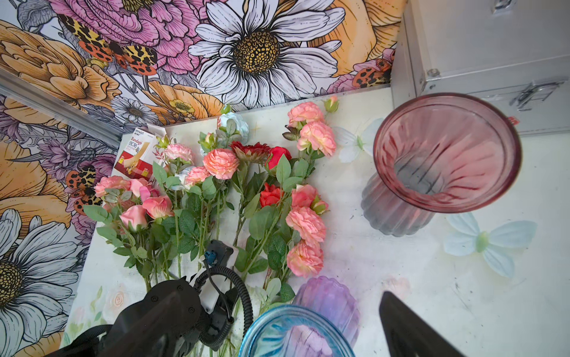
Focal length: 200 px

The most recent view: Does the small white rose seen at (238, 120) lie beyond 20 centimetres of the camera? yes
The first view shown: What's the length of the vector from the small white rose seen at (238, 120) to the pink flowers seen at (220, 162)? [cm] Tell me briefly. About 11.8 centimetres, straight-line.
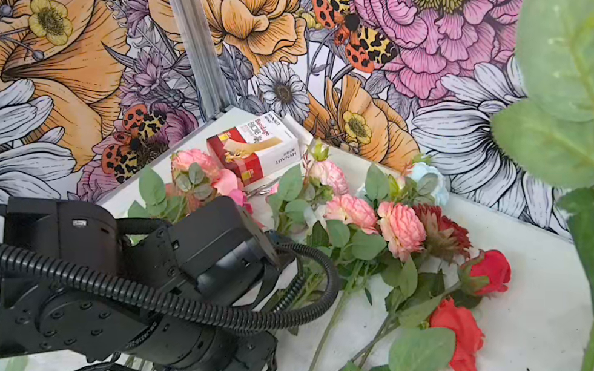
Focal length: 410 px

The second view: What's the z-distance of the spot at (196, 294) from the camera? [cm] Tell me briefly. Roughly 28.3 centimetres from the viewpoint.
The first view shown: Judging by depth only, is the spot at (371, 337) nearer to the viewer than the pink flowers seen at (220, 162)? yes
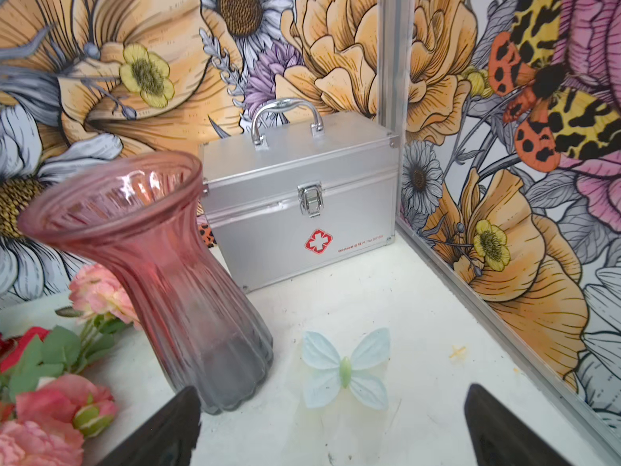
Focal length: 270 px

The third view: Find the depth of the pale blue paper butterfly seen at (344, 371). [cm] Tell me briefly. Approximately 28.1 centimetres.
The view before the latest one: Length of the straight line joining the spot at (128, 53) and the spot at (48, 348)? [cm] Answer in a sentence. They're about 58.9 centimetres apart.
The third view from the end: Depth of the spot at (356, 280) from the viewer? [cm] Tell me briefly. Close to 34.5 centimetres.
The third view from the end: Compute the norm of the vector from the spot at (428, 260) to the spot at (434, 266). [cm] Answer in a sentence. They're about 1.1 centimetres apart.
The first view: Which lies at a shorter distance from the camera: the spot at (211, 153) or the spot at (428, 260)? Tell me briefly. The spot at (428, 260).
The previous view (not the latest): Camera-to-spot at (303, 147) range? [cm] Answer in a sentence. That's 73.9 centimetres.
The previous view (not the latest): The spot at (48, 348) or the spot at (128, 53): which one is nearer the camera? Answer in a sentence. The spot at (48, 348) is in front.
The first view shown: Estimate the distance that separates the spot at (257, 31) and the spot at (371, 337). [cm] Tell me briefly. About 52.7 centimetres, straight-line.
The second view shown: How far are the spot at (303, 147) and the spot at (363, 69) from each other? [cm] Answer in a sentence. They're about 17.8 centimetres apart.
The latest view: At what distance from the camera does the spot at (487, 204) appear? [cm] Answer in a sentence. That's 32.3 centimetres.
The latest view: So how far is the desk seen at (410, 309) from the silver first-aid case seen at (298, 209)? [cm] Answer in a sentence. It comes to 18.7 centimetres.
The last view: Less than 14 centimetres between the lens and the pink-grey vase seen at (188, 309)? no
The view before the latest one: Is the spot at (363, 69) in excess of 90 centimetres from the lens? no
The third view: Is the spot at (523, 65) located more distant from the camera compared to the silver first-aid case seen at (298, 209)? no
